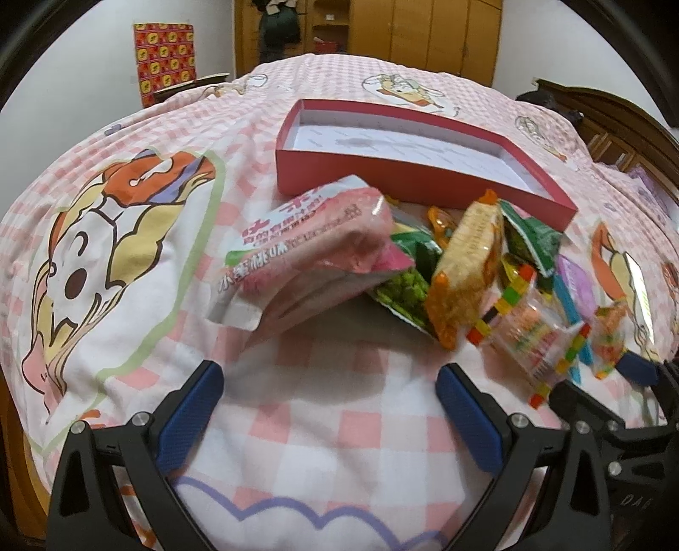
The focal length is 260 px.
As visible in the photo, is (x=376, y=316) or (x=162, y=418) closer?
(x=162, y=418)

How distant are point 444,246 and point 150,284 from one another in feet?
0.554

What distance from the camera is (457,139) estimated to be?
0.886 ft

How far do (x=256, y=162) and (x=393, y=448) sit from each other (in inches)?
8.65

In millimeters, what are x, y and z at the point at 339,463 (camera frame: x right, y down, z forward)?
(4, 58, 73)

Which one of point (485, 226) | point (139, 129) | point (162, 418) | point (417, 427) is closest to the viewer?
point (162, 418)

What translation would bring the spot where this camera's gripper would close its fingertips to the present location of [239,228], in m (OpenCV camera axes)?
(-0.054, -0.072, 0.017)

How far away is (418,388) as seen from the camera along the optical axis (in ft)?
0.314

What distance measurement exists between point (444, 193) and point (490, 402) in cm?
14.6

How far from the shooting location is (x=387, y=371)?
101 millimetres

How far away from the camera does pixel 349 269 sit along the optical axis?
7.6cm

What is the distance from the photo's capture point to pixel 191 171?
7.15 inches

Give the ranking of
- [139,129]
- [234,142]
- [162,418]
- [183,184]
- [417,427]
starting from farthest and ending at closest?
[139,129]
[234,142]
[183,184]
[417,427]
[162,418]

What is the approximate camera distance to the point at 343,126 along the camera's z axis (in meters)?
0.259

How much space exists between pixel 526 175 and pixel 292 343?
0.328 metres

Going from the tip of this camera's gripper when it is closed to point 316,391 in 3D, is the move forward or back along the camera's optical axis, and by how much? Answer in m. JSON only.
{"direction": "back", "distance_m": 0.036}

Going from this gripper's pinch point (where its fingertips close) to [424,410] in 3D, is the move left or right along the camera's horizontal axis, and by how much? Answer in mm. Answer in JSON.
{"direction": "right", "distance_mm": 37}

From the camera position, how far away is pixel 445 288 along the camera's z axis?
0.091 meters

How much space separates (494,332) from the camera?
0.353ft

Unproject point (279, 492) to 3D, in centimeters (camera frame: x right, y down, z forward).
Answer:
(-1.6, 6.5, 6.4)

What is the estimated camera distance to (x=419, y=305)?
0.350ft

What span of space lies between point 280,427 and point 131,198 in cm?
20.1

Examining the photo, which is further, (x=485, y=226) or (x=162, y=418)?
(x=485, y=226)

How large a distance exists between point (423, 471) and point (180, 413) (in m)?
0.084

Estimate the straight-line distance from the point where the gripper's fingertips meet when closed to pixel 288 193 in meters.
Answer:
0.116

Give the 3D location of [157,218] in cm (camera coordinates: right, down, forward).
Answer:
(-11.9, -5.0, 14.8)

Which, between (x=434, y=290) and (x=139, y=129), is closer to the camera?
(x=434, y=290)
